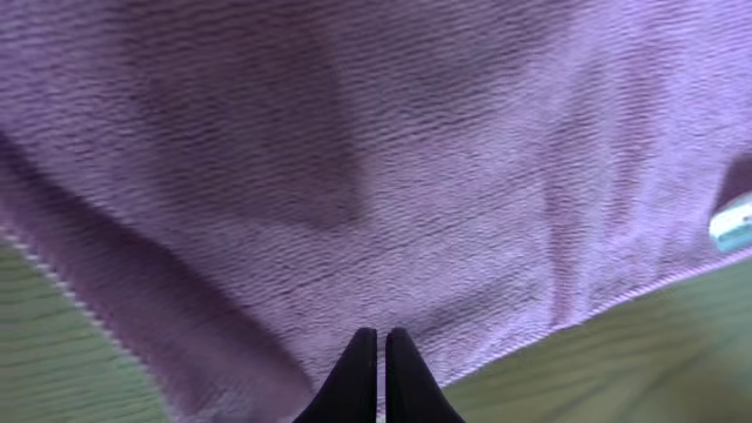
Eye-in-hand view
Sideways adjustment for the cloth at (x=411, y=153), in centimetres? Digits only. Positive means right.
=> 1.1
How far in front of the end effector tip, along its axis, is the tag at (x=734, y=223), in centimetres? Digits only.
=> 8.2
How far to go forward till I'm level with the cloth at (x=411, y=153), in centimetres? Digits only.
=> 4.5
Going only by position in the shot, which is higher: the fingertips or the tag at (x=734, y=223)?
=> the tag at (x=734, y=223)
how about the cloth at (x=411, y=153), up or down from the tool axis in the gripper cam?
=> up
